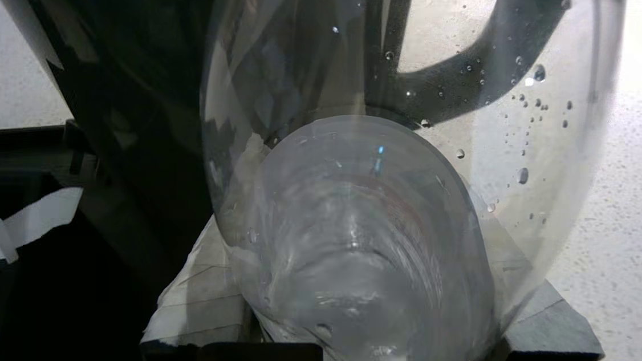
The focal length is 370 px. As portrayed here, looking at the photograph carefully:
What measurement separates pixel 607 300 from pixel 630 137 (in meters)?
0.147

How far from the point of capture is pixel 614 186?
258mm

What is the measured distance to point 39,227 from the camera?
0.130 meters

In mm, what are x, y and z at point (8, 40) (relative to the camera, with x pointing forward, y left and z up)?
(317, 274, 123)

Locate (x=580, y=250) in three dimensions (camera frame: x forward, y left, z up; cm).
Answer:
(23.1, -16.4, -4.4)

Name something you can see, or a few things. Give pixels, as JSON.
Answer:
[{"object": "kettle", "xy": [138, 95]}, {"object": "bottle", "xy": [361, 236]}]

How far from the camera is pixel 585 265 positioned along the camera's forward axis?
0.226 meters

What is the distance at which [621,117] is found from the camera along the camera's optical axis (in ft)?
0.990

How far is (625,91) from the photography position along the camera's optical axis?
1.055ft

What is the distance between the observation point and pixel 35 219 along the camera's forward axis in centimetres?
13.1

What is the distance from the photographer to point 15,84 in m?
0.285

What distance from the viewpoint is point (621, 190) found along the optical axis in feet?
0.837
